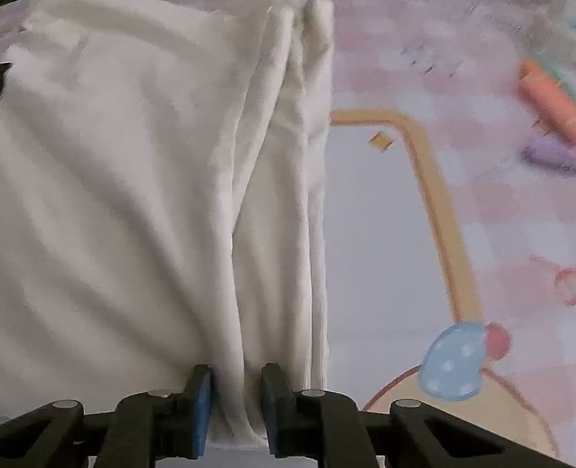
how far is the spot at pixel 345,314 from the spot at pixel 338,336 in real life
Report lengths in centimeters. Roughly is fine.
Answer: 1 centimeter.
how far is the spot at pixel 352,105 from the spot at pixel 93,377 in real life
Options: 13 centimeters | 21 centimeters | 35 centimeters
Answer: 21 centimeters
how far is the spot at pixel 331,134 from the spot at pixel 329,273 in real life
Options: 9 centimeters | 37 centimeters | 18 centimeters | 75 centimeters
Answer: 9 centimeters
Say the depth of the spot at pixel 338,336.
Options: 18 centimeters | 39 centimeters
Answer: 18 centimeters
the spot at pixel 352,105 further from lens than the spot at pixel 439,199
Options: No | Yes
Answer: Yes
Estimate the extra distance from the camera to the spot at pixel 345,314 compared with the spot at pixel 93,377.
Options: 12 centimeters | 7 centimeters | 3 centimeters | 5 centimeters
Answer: 5 centimeters
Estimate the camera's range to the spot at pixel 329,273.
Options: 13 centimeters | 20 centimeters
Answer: 20 centimeters
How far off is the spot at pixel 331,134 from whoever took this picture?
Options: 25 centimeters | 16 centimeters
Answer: 25 centimeters
